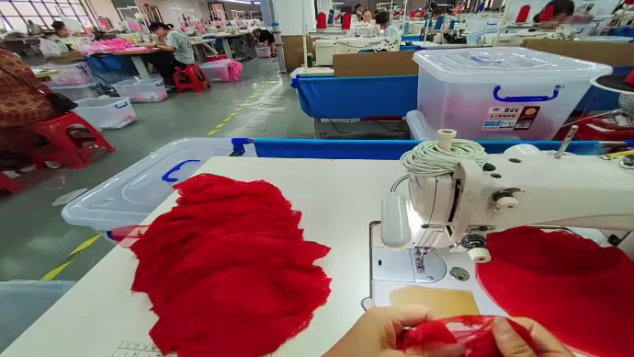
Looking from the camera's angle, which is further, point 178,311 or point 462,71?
point 462,71

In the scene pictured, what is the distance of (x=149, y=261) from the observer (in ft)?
1.296

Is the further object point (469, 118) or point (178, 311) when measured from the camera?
point (469, 118)

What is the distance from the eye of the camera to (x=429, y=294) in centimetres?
37.4

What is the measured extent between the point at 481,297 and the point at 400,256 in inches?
4.40

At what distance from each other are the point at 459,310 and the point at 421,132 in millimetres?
944

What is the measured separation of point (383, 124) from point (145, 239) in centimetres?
223.1

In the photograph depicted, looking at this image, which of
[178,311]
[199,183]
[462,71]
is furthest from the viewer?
[462,71]

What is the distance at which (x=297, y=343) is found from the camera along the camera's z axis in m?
0.334

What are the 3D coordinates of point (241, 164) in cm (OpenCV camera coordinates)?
(-17.4, -4.6, 68.7)

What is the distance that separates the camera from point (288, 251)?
14.87 inches

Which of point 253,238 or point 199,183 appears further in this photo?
point 199,183

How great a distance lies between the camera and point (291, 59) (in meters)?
6.357

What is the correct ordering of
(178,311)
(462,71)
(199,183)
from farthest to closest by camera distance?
(462,71)
(199,183)
(178,311)

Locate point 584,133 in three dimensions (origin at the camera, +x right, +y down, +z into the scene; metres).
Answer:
(1.716, -0.388, 1.776)

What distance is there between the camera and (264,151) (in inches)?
34.89

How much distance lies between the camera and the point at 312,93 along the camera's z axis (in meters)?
1.687

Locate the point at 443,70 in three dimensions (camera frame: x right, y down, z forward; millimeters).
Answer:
(390, -441, 842)

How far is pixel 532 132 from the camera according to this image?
35.67 inches

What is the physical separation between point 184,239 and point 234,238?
0.065m

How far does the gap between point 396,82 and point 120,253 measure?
1910 millimetres

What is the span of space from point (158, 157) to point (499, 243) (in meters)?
1.064

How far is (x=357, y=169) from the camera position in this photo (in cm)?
63.5
